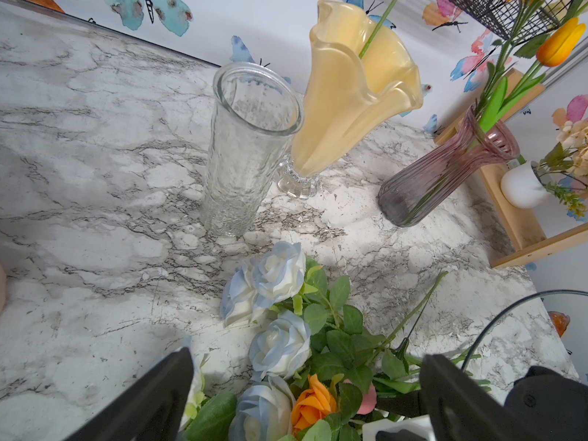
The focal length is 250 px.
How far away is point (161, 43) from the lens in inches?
18.42

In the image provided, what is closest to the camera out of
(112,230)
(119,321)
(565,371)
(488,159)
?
(119,321)

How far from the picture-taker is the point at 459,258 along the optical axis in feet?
1.724

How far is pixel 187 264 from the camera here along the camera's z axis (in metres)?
0.320

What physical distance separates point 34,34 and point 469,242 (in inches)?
34.11

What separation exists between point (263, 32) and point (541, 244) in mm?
668

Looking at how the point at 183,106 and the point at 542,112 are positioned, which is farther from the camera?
the point at 542,112

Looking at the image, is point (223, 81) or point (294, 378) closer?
point (223, 81)

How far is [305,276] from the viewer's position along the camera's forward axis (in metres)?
0.294

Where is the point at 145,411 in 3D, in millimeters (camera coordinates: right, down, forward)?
(-43, 52, 73)

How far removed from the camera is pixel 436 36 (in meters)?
0.522

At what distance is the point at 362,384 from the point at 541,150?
0.769m

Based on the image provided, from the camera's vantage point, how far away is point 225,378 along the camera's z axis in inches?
11.08

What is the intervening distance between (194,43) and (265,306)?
475 millimetres

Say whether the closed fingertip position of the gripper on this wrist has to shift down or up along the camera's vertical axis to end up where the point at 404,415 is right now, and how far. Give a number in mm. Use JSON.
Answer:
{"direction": "down", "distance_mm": 118}

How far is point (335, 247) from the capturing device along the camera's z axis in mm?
415

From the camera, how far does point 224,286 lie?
1.064 ft

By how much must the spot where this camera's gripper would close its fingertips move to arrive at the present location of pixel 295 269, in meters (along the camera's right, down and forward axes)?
(-0.002, -0.002, 0.171)

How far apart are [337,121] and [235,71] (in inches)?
4.50

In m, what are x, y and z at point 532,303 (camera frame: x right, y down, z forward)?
(0.572, 0.186, 0.561)

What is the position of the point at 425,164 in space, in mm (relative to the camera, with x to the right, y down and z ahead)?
(215, -85, 396)

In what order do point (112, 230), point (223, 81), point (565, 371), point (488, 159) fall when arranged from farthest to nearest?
point (565, 371) > point (488, 159) > point (112, 230) > point (223, 81)

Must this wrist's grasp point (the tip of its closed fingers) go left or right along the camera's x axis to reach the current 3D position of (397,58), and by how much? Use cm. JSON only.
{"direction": "right", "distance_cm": 11.6}

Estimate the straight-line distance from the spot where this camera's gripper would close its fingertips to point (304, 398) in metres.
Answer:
0.165

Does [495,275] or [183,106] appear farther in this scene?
[495,275]

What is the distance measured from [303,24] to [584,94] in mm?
679

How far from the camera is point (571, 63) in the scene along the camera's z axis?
0.574m
